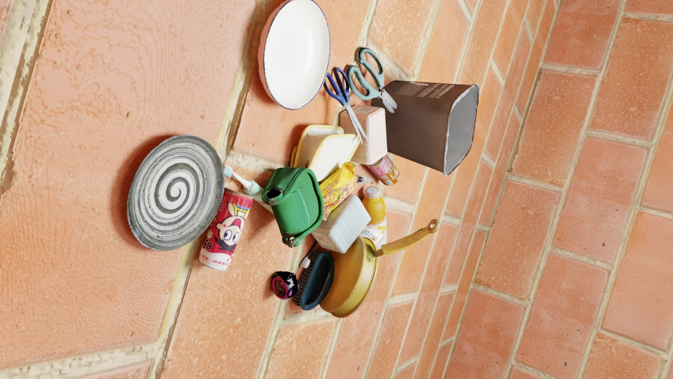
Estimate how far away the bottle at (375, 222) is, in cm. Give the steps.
Opposite edges: (377, 187), (374, 244)
True size ≈ 15.6 cm
Size in the image = √((377 - 374)² + (244 - 187)²) = 57 px
Focal length ≈ 480 px
Distance = focal length · true size / size in the image = 480 · 15.6 / 57 = 131.4 cm
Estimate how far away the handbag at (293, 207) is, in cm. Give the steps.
Opposite edges: (290, 167), (290, 247)
True size ≈ 15.0 cm
Size in the image = 247 - 167 = 80 px
Distance = focal length · true size / size in the image = 480 · 15.0 / 80 = 90.0 cm
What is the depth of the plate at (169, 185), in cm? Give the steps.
Opposite edges: (176, 135), (176, 249)
True size ≈ 17.0 cm
Size in the image = 249 - 135 = 114 px
Distance = focal length · true size / size in the image = 480 · 17.0 / 114 = 71.6 cm
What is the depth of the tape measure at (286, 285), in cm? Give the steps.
Opposite edges: (284, 271), (284, 299)
True size ≈ 5.9 cm
Size in the image = 299 - 271 = 28 px
Distance = focal length · true size / size in the image = 480 · 5.9 / 28 = 101.1 cm
